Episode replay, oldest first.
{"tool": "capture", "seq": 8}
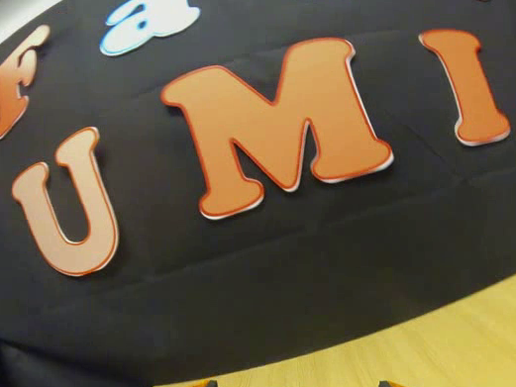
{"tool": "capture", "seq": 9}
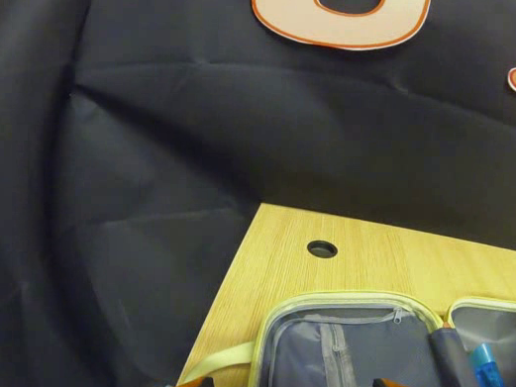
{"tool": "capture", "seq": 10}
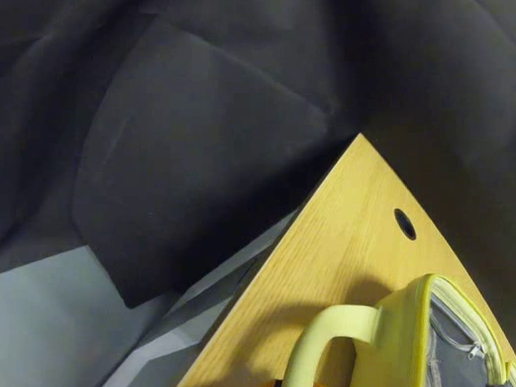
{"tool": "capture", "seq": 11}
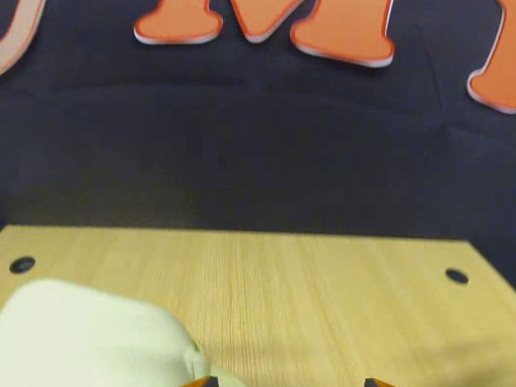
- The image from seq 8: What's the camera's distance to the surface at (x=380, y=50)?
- 0.506 metres.
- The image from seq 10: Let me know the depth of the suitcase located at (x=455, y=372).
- 0.204 metres.
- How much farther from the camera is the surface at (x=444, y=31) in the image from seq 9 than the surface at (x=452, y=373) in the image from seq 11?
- 0.069 metres.
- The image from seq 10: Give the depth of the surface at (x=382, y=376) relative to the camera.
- 0.134 metres.
